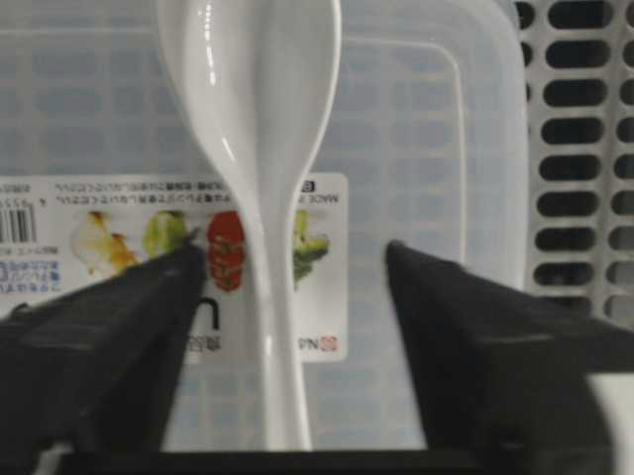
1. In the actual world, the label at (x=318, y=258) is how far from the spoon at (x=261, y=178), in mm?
Roughly 28 mm.
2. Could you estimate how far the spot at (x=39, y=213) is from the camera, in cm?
Looks like 16.7 cm.
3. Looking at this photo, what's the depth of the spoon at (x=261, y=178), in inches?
I'd say 6.4 in.
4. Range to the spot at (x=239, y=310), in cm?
The depth is 17.5 cm.
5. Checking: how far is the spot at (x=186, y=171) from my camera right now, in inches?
It's roughly 6.5 in from the lens.
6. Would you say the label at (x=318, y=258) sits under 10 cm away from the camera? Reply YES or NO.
NO
